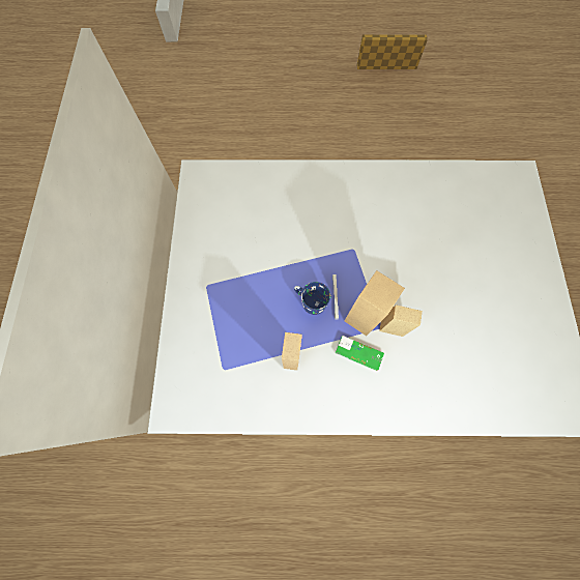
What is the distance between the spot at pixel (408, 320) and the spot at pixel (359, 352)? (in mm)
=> 171
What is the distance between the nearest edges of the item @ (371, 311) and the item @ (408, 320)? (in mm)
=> 9
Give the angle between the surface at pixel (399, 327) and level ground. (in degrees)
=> 90
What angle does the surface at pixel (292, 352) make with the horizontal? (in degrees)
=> 0
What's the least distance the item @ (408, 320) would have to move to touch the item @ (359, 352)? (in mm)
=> 58
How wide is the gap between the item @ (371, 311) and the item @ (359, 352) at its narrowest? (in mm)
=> 30
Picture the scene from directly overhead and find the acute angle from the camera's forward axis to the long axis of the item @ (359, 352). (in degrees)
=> 65
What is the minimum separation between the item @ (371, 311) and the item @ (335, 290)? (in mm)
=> 18
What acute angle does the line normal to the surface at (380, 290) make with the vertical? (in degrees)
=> 0
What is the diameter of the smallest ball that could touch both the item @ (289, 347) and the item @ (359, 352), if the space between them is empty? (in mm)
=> 98
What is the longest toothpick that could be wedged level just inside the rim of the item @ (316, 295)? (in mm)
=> 76
